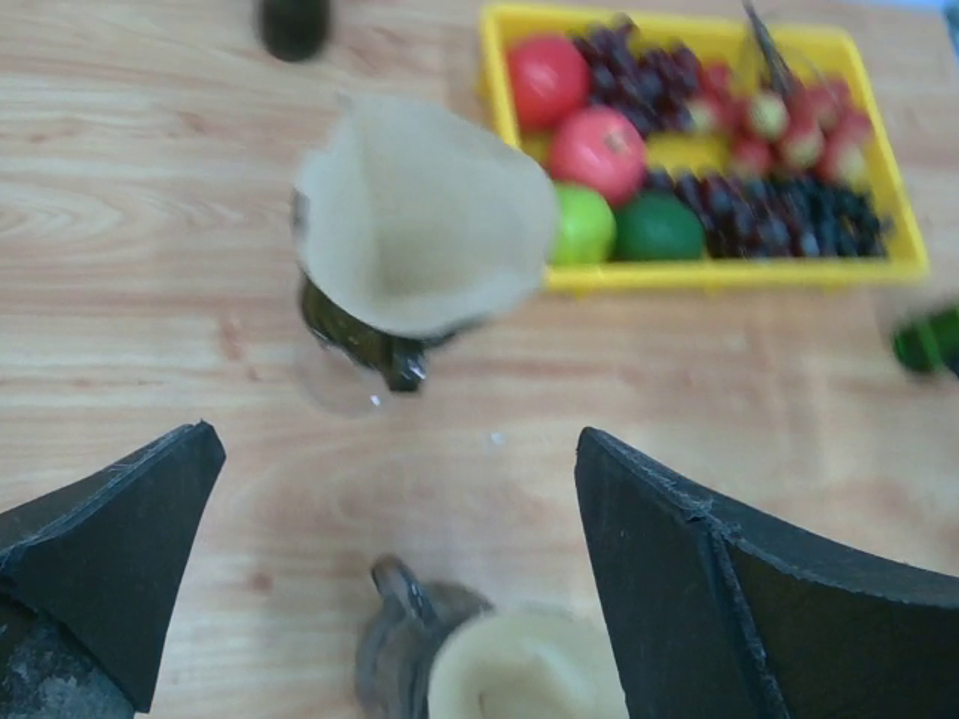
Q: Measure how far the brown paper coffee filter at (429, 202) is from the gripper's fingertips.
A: 16.2cm
